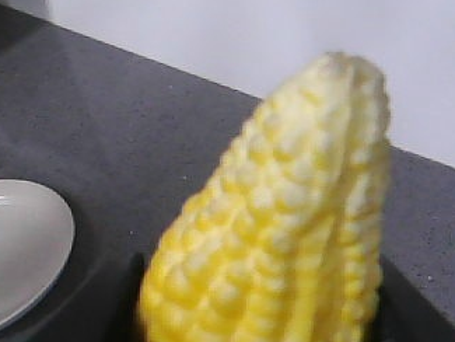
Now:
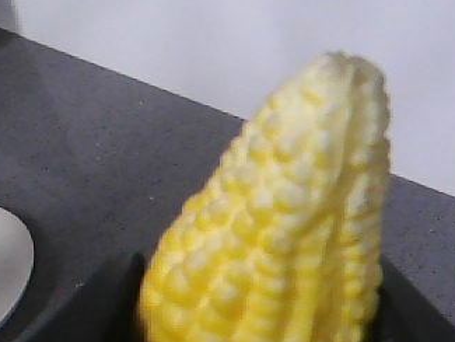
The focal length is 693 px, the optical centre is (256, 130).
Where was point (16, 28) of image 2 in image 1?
[47, 15]
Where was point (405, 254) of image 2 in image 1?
[434, 231]
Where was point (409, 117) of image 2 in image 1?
[439, 99]
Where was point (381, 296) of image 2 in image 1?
on the gripper
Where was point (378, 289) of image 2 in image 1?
on the gripper
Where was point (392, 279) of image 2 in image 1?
on the gripper
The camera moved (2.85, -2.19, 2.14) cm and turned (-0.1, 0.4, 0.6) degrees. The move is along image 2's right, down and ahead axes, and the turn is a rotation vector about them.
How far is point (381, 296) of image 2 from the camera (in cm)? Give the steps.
Match in image 1: it moves with the camera, so can't triangulate
Depth by eye ≈ 10.2 cm
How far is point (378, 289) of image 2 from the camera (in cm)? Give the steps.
Match in image 1: it moves with the camera, so can't triangulate
Depth by eye ≈ 10.3 cm
